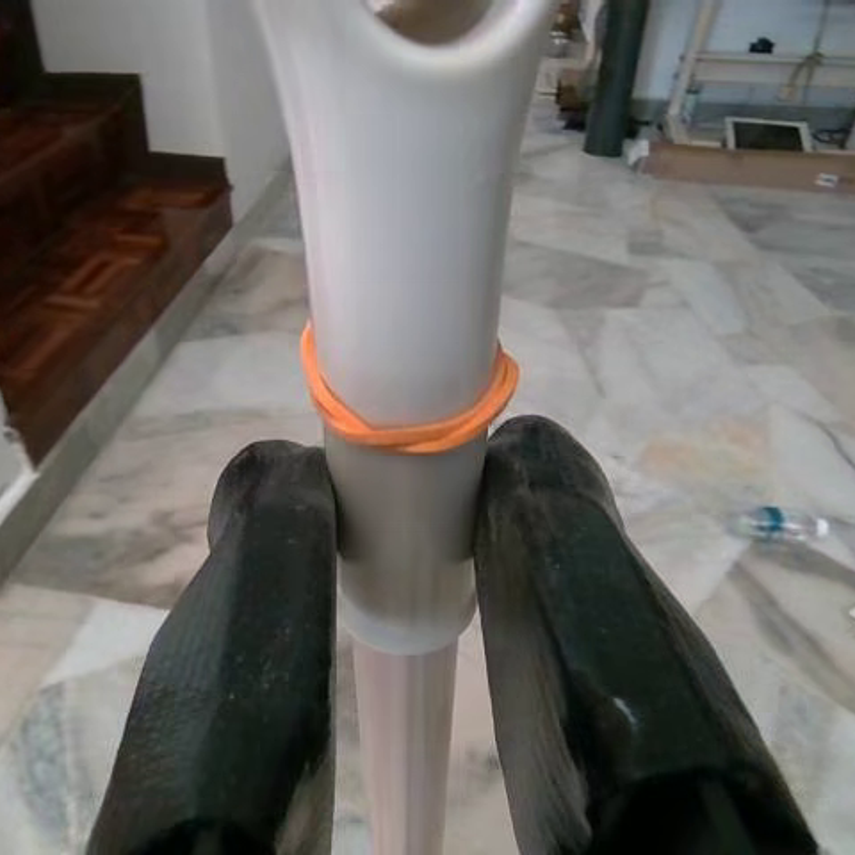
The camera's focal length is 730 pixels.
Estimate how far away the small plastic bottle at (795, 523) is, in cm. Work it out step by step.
Actual span ~ 13.9 cm
Endpoints: (734, 523), (829, 523)
Span in pixels = 829 - 734 = 95 px
Distance from the camera = focal length * actual span / span in pixels = 730 * 13.9 / 95 = 106.8 cm
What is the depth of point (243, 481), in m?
0.086
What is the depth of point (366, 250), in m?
0.065
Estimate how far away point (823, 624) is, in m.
0.940
